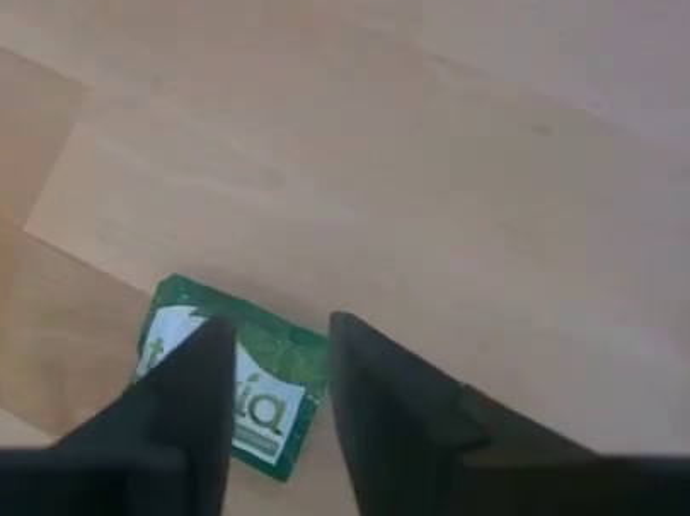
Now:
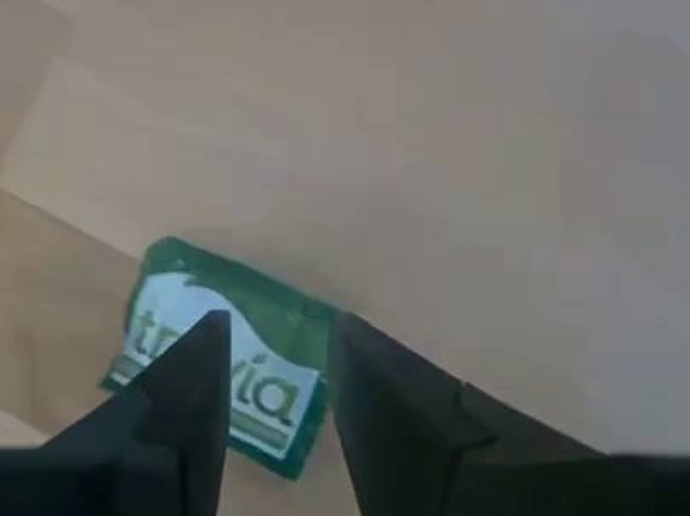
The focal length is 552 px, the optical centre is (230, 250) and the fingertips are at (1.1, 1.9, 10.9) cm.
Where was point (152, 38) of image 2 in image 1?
[157, 105]
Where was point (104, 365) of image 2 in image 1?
[120, 386]
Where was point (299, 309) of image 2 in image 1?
[287, 335]
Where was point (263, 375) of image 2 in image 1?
[256, 392]
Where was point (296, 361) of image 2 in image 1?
[286, 380]
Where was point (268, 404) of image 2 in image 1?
[261, 417]
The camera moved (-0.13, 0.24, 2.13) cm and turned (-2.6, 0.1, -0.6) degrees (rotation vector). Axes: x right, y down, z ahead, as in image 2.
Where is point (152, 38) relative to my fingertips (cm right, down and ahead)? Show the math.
Same point in image 1: (157, 105)
Lens distortion: small
Corrected for the turn = (157, 105) rotated by (2.6, -0.1, 0.6) degrees = (157, 77)
Disparity in y = 77 − 38 = 39 px
Pixels from centre = 77 − 250 = -173 px
Depth = (focal length × move down − pixels from centre × move ahead) / disparity = (552 × 0.24 − (-173) × 2.13) / 39 = (132.48 − (-368.49)) / 39 = 500.97 / 39 = 12.8 cm
Right of the camera = (x − centre x) × depth / focal length = (152 − 230) × 12.8 / 552 = -1.8 cm
Down from the camera = (y − centre y) × depth / focal length = (38 − 250) × 12.8 / 552 = -4.9 cm
From the fingertips = (right, down, depth) − fingertips = (-1.8, -4.9, 12.8) − (1.1, 1.9, 10.9) = (-2.9, -6.8, 1.9) cm
Between the fingers? no
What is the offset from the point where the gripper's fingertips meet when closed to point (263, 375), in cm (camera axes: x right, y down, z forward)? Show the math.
Same point in image 1: (256, 392)
Lens distortion: small
Corrected for the turn = (256, 392) rotated by (2.6, -0.1, 0.6) degrees = (253, 366)
Disparity in x = 253 − 263 = -10 px
Pixels from centre = 253 − 230 = 23 px
Depth = (focal length × move right − pixels from centre × move ahead) / disparity = (552 × (-0.13) − 23 × 2.13) / (-10) = (-71.76 − 48.99) / (-10) = -120.75 / (-10) = 12.1 cm
Right of the camera = (x − centre x) × depth / focal length = (263 − 230) × 12.1 / 552 = 0.7 cm
Down from the camera = (y − centre y) × depth / focal length = (375 − 250) × 12.1 / 552 = 2.7 cm
From the fingertips = (right, down, depth) − fingertips = (0.7, 2.7, 12.1) − (1.1, 1.9, 10.9) = (-0.4, 0.8, 1.2) cm
Between the fingers? maybe
